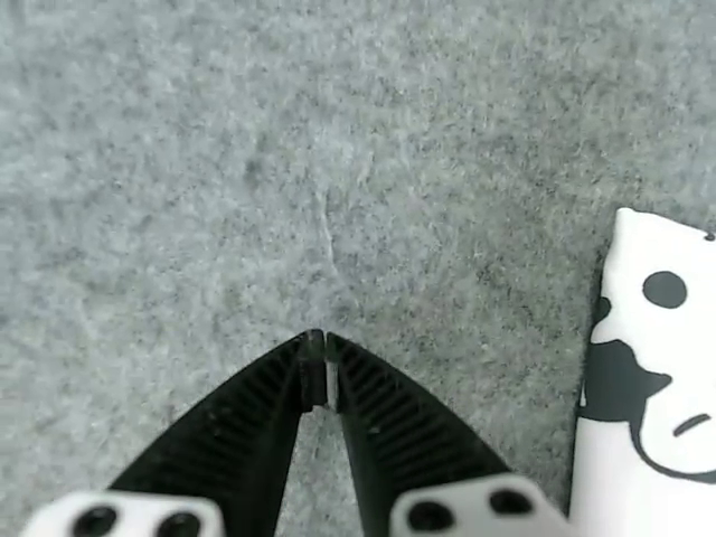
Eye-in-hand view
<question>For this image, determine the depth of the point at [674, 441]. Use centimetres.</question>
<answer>13.7 cm</answer>
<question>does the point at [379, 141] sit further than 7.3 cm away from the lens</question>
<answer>yes</answer>
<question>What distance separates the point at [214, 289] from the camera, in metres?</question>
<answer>0.140 m</answer>
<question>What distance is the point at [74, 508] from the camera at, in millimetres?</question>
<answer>72 mm</answer>
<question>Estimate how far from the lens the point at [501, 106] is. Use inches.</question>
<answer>5.9 in</answer>
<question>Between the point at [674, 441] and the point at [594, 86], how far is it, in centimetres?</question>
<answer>10.3 cm</answer>
